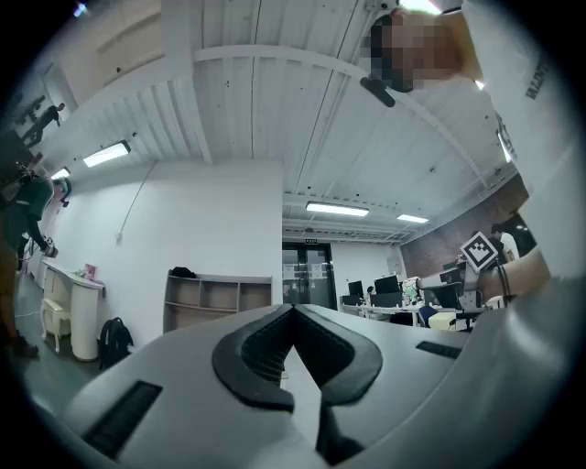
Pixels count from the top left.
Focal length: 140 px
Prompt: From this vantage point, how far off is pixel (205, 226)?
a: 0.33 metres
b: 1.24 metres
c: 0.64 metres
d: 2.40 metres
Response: b

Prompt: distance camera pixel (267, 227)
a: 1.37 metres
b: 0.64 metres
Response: a

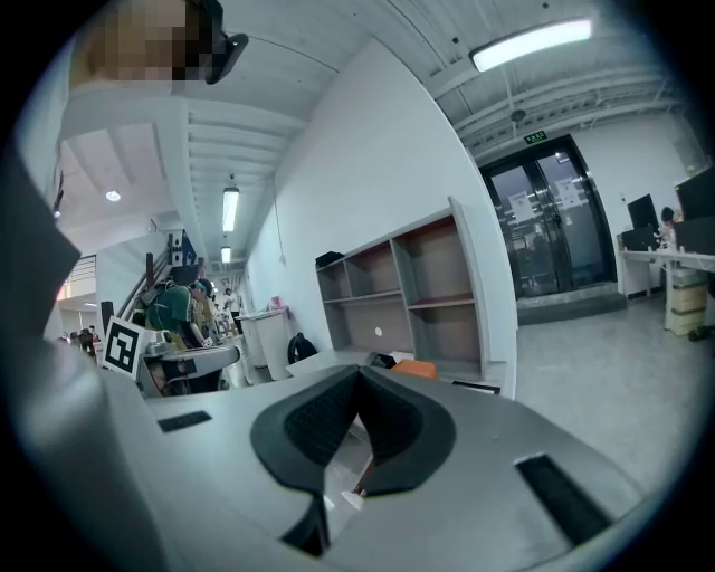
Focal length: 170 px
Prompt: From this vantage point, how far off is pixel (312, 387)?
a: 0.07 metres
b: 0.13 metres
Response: a

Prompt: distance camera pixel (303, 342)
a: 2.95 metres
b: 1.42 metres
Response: b

